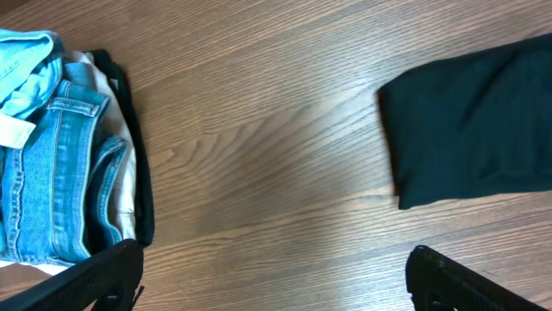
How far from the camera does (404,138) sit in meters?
0.322

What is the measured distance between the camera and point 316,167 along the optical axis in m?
0.343

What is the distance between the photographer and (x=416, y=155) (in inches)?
12.66

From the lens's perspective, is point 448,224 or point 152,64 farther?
point 152,64

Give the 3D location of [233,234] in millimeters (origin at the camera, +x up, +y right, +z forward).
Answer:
(-102, -57, 367)

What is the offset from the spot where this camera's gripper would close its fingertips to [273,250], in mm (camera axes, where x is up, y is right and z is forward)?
(-87, -3, 265)

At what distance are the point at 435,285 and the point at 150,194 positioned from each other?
367 millimetres

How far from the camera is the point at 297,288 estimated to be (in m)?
0.360

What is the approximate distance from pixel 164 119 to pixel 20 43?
0.501 ft

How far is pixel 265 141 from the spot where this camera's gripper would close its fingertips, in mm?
260

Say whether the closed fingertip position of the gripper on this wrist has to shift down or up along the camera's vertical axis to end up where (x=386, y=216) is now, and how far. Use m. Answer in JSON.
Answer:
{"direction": "down", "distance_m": 0.038}

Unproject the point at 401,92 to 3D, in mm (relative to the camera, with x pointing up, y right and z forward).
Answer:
(73, 142, 318)

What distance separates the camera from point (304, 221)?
0.351m

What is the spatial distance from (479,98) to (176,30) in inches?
14.50

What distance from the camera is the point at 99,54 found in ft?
1.180

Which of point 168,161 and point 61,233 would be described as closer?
point 61,233

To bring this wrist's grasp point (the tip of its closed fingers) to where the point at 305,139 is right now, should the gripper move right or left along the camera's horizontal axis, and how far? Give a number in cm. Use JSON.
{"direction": "right", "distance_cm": 3.6}

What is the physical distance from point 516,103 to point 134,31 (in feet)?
1.514

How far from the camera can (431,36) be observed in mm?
310

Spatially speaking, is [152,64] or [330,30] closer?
[330,30]

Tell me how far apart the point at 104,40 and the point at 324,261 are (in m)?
0.408

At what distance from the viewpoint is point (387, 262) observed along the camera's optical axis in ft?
1.115

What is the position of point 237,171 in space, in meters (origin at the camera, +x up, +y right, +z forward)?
(-0.019, -0.050, 0.359)

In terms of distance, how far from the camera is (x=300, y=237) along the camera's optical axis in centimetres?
35.4

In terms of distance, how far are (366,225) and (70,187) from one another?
31.5 cm
